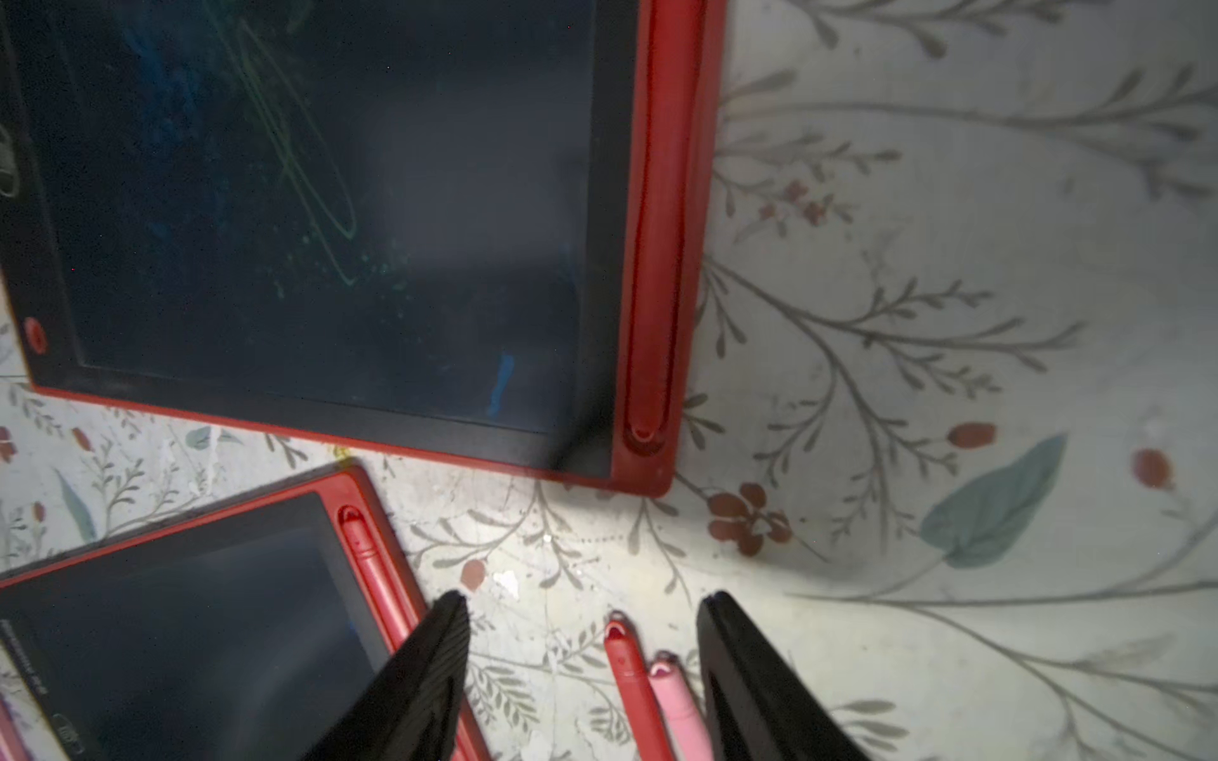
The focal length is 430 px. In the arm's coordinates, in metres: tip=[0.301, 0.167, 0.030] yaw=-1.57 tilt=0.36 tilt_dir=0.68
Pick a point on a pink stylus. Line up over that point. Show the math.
Pink stylus: pixel (679, 706)
Going straight down, the gripper lands at: (611, 559)
Offset right in the picture ≈ 0.019 m
Offset up in the picture ≈ -0.038 m
Picture right, in the arm's axes = (cos(yaw), sin(yaw)) = (cos(-1.57), sin(-1.57)) = (0.001, -1.000)
Picture up, in the arm's axes = (-sin(yaw), cos(yaw)) = (1.000, 0.001)
Move = offset right × picture right + offset up × picture up = 0.019 × (0.001, -1.000) + (-0.038) × (1.000, 0.001) = (-0.038, -0.019) m
New position = tip + move = (0.301, 0.167) + (-0.038, -0.019) = (0.263, 0.148) m
Length of the move = √((-0.038)² + (-0.019)²) = 0.042 m
Lined up to begin with (within 0.02 m)? 0.042 ≥ 0.02, so no
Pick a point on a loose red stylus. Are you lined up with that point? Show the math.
Loose red stylus: pixel (630, 684)
Going straight down, the gripper lands at: (611, 559)
Offset right in the picture ≈ 0.006 m
Offset up in the picture ≈ -0.034 m
Picture right, in the arm's axes = (cos(yaw), sin(yaw)) = (cos(-1.57), sin(-1.57)) = (0.001, -1.000)
Picture up, in the arm's axes = (-sin(yaw), cos(yaw)) = (1.000, 0.001)
Move = offset right × picture right + offset up × picture up = 0.006 × (0.001, -1.000) + (-0.034) × (1.000, 0.001) = (-0.034, -0.006) m
New position = tip + move = (0.301, 0.167) + (-0.034, -0.006) = (0.267, 0.161) m
Length of the move = √((-0.034)² + (-0.006)²) = 0.035 m
Lined up (within 0.02 m)? 0.035 ≥ 0.02, so no
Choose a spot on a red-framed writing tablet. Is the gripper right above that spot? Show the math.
Red-framed writing tablet: pixel (316, 197)
Going straight down, the gripper lands at: (611, 559)
Offset right in the picture ≈ -0.077 m
Offset up in the picture ≈ 0.088 m
Picture right, in the arm's axes = (cos(yaw), sin(yaw)) = (cos(-1.57), sin(-1.57)) = (0.001, -1.000)
Picture up, in the arm's axes = (-sin(yaw), cos(yaw)) = (1.000, 0.001)
Move = offset right × picture right + offset up × picture up = -0.077 × (0.001, -1.000) + 0.088 × (1.000, 0.001) = (0.088, 0.077) m
New position = tip + move = (0.301, 0.167) + (0.088, 0.077) = (0.389, 0.244) m
Length of the move = √(0.088² + 0.077²) = 0.117 m
Lined up (within 0.02 m)? 0.117 ≥ 0.02, so no
